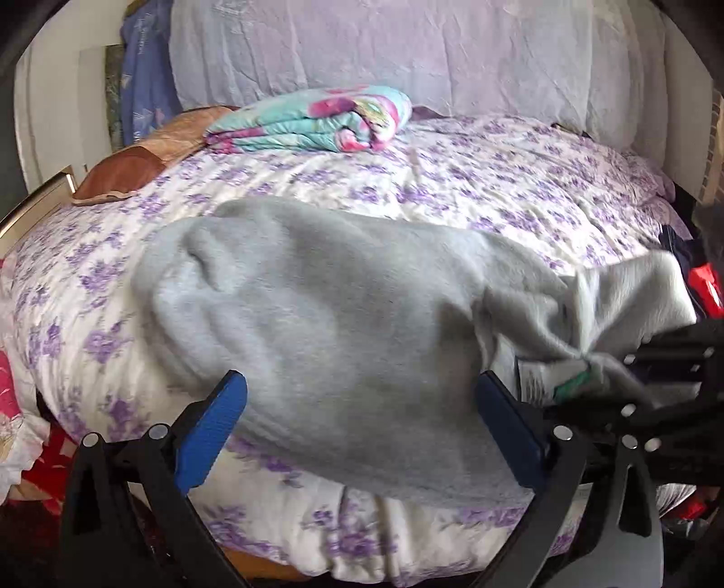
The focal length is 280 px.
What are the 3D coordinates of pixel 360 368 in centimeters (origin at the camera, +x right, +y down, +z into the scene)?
(0.0, 3.8, 14.3)

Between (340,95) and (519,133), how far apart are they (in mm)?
511

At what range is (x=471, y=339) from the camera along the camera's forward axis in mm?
159

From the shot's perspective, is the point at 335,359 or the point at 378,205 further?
the point at 378,205

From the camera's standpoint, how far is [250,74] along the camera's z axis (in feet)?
2.288

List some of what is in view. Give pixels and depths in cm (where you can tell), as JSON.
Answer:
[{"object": "folded floral quilt", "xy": [316, 120], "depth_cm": 48.4}, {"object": "brown pillow", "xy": [135, 167]}]

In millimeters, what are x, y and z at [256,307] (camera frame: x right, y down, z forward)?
(-60, 7, 153)

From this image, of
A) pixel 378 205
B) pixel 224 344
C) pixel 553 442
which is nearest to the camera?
pixel 553 442

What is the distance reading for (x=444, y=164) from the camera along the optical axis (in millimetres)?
483

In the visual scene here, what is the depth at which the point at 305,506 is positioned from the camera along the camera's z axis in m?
0.110

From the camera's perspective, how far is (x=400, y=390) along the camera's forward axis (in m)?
0.137

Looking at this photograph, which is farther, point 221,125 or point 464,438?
point 221,125

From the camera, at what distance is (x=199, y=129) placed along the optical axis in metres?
0.578

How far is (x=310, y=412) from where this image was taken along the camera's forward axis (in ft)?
0.390

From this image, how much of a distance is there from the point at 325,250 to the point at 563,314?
15.0 cm

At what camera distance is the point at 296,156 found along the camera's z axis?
1.562 ft

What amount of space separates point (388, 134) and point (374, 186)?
0.228 m

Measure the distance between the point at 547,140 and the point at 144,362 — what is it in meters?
0.957
